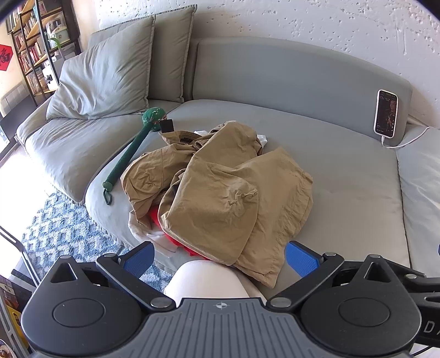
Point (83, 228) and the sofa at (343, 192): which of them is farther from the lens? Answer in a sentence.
That's point (83, 228).
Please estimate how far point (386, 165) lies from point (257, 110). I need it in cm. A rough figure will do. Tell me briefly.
Estimated: 48 centimeters.
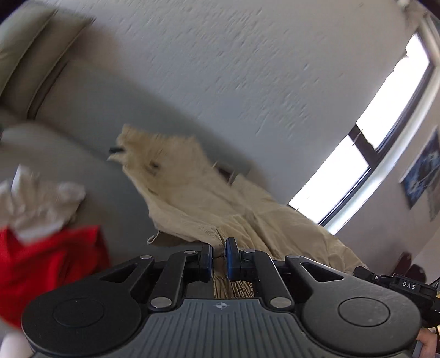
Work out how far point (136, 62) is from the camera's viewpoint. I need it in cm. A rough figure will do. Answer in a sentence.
That's 67 centimeters.
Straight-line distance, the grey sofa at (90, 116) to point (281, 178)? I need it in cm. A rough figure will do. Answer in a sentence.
I'd say 92 centimeters.
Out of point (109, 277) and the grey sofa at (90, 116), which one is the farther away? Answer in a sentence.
The grey sofa at (90, 116) is farther.
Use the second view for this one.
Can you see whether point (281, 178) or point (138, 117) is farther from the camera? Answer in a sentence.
The farther one is point (281, 178).
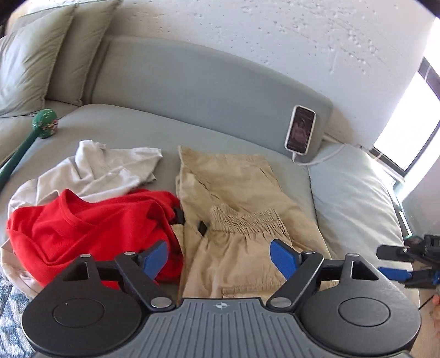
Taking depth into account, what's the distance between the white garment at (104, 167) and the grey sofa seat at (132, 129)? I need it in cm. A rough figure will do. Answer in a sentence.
My estimate is 24 centimeters.
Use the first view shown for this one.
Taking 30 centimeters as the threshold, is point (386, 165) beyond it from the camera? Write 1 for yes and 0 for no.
1
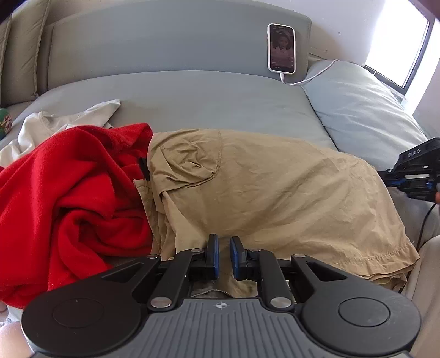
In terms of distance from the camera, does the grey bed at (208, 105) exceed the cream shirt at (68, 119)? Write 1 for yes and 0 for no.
1
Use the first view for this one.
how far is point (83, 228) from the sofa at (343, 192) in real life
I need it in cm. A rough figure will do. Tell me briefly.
Just about 107 centimeters.
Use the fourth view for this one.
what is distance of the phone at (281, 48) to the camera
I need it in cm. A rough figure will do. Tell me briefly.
About 47 centimeters from the camera.
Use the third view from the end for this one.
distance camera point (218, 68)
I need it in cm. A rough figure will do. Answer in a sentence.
It's about 73 centimeters away.
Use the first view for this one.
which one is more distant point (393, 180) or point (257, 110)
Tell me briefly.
Farther: point (257, 110)
